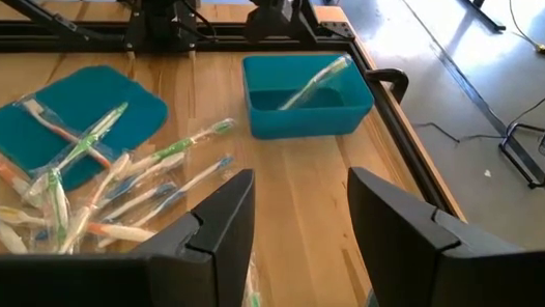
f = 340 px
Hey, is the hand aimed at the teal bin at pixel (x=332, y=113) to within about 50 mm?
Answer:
no
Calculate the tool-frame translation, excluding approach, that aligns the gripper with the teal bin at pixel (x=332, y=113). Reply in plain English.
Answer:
The alignment correction needed for the teal bin at pixel (x=332, y=113) in the end effector's frame is 6.9 cm right and 10.1 cm down.
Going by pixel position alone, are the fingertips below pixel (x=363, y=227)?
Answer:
No.
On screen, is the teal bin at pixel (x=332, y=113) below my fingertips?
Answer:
No.
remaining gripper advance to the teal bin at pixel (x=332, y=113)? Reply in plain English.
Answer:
The gripper's remaining advance to be level with the teal bin at pixel (x=332, y=113) is 35.9 cm.
